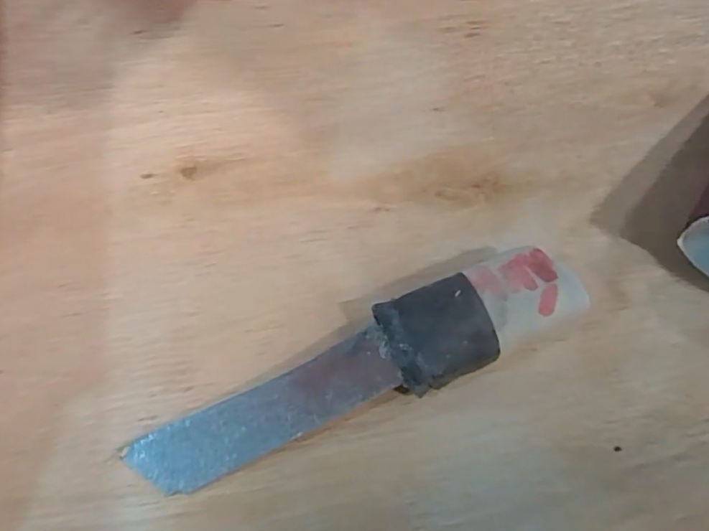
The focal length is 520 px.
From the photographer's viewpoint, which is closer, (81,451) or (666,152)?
(81,451)

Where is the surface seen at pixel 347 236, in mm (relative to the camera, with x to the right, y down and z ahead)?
(-2, -9, 155)

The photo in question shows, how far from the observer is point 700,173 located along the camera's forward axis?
0.528ft

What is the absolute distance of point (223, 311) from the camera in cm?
14.1

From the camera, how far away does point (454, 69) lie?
0.586 feet

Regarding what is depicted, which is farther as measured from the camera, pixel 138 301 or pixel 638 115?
pixel 638 115

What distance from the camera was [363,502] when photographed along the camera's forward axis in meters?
0.110

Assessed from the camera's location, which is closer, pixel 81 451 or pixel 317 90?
pixel 81 451

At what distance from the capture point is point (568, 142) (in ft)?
0.564

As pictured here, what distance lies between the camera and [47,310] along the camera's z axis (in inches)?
5.49

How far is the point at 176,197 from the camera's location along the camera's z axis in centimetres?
15.8

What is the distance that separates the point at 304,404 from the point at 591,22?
0.165 meters

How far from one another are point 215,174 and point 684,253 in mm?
140

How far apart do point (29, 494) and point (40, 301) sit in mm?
50

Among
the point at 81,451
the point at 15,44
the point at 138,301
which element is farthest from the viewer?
the point at 15,44

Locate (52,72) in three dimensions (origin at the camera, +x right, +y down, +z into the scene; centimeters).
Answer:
(-9.6, -6.2, 16.7)

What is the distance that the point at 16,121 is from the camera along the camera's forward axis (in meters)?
0.162

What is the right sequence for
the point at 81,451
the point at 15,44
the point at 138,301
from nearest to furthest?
the point at 81,451 → the point at 138,301 → the point at 15,44

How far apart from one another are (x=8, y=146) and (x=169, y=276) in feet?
0.224

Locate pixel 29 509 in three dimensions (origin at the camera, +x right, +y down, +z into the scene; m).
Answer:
(-0.069, 0.052, 0.111)

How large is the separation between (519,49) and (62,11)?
15.3cm

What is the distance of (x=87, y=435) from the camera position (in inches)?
4.79

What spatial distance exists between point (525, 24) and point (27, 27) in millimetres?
166
